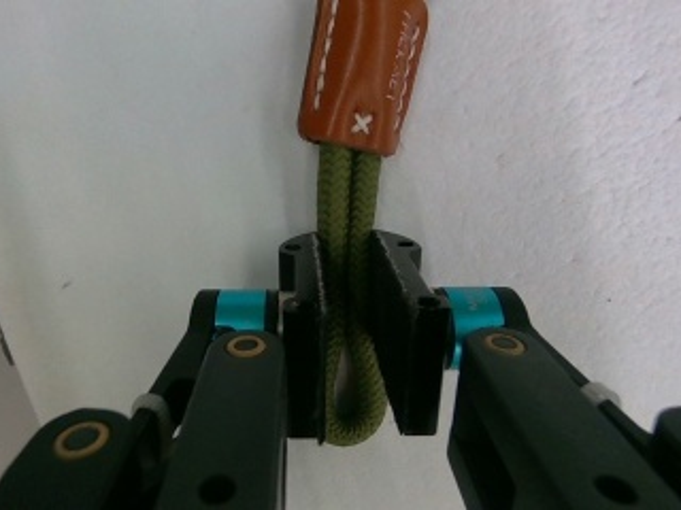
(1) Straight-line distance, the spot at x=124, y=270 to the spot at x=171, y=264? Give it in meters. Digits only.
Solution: 0.012
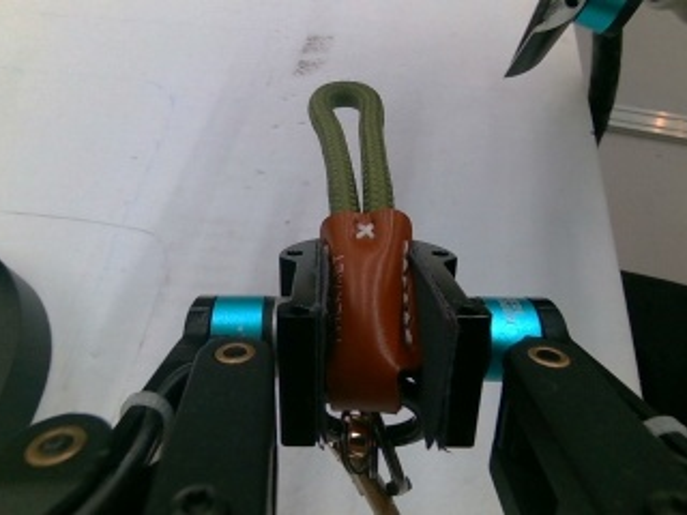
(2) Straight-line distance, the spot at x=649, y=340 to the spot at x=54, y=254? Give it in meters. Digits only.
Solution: 0.468
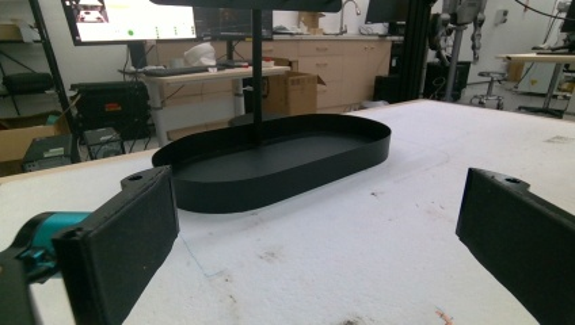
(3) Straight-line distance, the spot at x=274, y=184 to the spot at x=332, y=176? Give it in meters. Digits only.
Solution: 0.073
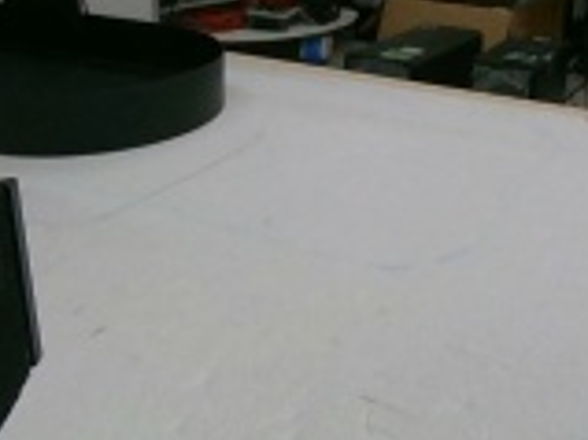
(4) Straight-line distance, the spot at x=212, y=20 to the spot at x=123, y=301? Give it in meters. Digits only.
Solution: 2.786
